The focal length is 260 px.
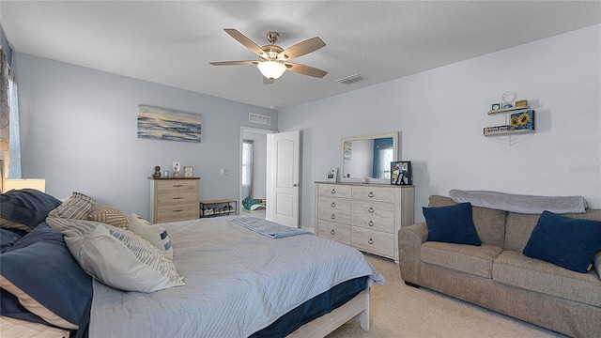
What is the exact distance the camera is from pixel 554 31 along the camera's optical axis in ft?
8.30

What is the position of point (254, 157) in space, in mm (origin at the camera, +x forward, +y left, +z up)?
(8539, 1512, 390)

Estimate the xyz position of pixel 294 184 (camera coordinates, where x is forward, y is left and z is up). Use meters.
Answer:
(5.30, 0.13, -0.32)

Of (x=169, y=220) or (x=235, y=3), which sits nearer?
(x=235, y=3)

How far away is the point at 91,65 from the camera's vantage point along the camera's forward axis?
3.49 metres

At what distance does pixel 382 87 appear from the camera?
13.3ft

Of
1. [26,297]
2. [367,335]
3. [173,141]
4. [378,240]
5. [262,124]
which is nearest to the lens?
[26,297]

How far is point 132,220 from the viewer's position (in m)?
1.76

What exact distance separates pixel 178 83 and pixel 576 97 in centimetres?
497

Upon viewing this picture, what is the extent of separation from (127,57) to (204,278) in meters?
3.18

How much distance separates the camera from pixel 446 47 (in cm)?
286

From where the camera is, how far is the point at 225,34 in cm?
261

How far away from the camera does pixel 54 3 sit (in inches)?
85.0

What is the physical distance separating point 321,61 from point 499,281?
2898 mm

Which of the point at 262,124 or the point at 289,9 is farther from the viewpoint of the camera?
the point at 262,124

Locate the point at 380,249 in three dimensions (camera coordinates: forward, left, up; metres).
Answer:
(3.51, -1.10, -1.10)

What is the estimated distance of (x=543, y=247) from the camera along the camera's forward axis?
7.00 feet

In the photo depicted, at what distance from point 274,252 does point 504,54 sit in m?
3.33

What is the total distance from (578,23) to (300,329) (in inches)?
141

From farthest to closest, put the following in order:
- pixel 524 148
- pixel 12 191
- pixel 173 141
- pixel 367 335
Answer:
pixel 173 141 > pixel 524 148 > pixel 367 335 > pixel 12 191

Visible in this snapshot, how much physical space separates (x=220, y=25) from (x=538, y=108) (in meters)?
3.37

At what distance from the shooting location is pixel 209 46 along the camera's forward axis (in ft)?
9.41

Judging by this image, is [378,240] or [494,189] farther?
[378,240]
